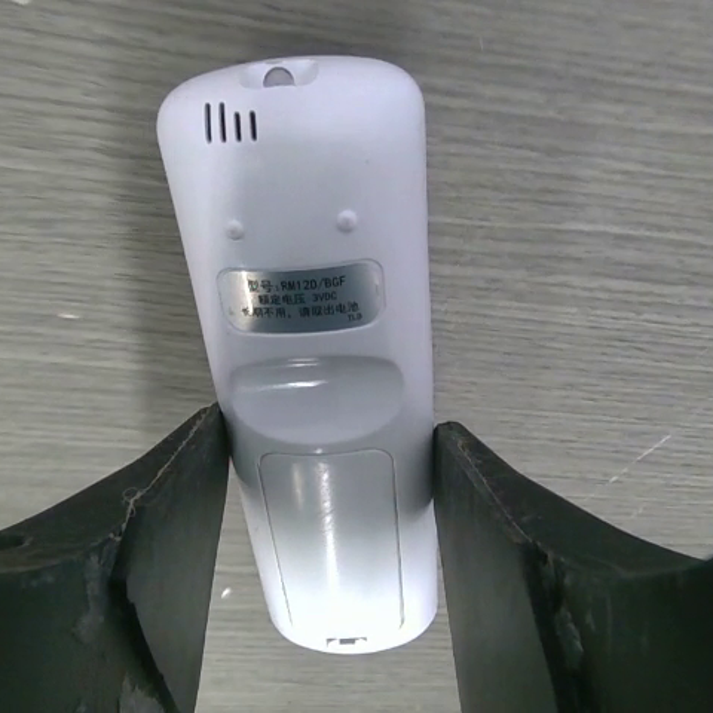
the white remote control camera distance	10.6cm
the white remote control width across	4.4cm
